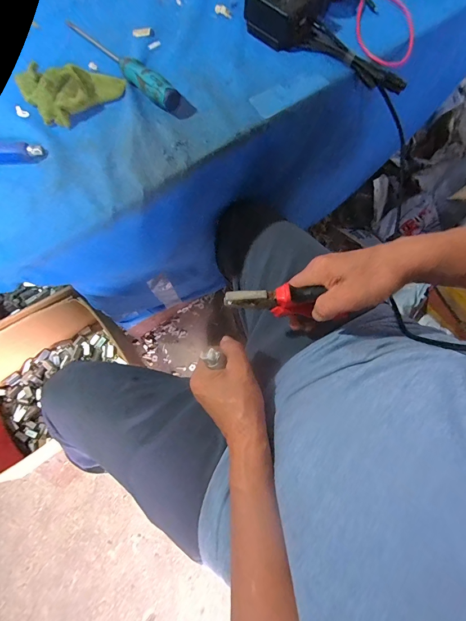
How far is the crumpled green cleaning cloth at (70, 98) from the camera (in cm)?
42.5
